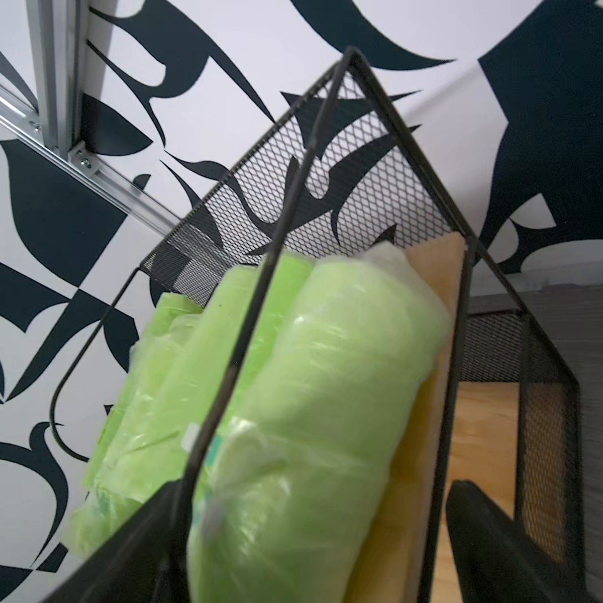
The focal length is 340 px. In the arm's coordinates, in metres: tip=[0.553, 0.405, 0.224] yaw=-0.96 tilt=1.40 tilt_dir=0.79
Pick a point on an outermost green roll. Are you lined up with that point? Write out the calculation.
Outermost green roll: pixel (303, 391)
Going straight down, the gripper lands at: (326, 496)
Gap right in the picture: about 0.010 m, ignoring height (the point only appears left of the landing spot because of the viewpoint)
Gap up in the picture: about 0.018 m
Picture right, in the arm's axes = (cos(yaw), sin(yaw)) = (cos(-0.96), sin(-0.96)) = (0.574, -0.819)
Picture up, in the arm's axes = (-sin(yaw), cos(yaw)) = (0.819, 0.574)
Move = gap right * picture right + gap up * picture up = 0.010 * (0.574, -0.819) + 0.018 * (0.819, 0.574) = (0.020, 0.002) m
New position = tip + move = (0.553, 0.405) + (0.020, 0.002) = (0.573, 0.407) m
Distance to move = sqrt(0.020^2 + 0.002^2) = 0.02010 m
Lined up (within 0.02 m)? 0.02010 >= 0.02, so no
